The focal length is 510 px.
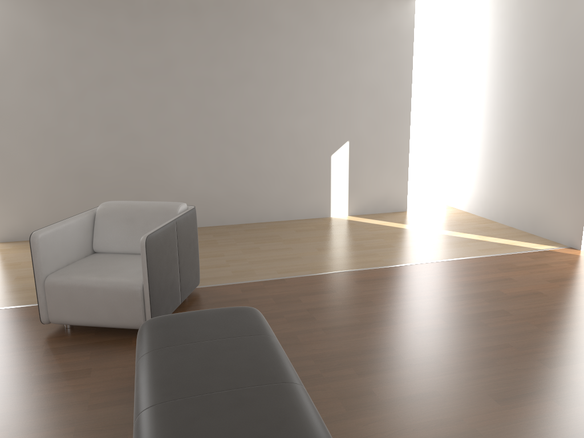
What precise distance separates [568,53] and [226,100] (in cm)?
347

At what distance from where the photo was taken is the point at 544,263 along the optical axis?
4.46m

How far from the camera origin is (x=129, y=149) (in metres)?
5.49

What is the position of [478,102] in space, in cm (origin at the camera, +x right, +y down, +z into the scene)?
(226, -141, 613)

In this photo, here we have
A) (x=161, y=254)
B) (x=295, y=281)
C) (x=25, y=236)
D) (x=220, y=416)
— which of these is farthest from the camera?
(x=25, y=236)

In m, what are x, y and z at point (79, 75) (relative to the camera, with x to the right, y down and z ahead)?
(-2.18, -1.47, 5.20)

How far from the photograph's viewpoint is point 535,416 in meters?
2.32

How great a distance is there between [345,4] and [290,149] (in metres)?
1.75

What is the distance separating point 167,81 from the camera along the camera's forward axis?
17.9 feet

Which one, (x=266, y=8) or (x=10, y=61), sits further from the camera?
(x=266, y=8)

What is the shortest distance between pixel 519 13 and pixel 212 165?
12.1 feet

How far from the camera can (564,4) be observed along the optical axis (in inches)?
189

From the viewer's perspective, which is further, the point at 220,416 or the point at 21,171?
the point at 21,171

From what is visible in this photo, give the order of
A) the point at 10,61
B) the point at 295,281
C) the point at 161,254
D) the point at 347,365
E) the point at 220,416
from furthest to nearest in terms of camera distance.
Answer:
the point at 10,61
the point at 295,281
the point at 161,254
the point at 347,365
the point at 220,416

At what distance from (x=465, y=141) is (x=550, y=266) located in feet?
8.13

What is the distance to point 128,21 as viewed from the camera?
5.21 metres

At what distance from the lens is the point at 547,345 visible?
2974 mm

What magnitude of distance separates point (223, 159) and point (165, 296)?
2.83 meters

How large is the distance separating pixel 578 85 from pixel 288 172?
309 centimetres

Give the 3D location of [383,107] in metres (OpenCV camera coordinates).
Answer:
(1.12, -1.37, 6.19)

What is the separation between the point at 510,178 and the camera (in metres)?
5.68

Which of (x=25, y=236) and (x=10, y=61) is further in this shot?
(x=25, y=236)

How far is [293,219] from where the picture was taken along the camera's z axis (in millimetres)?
6188
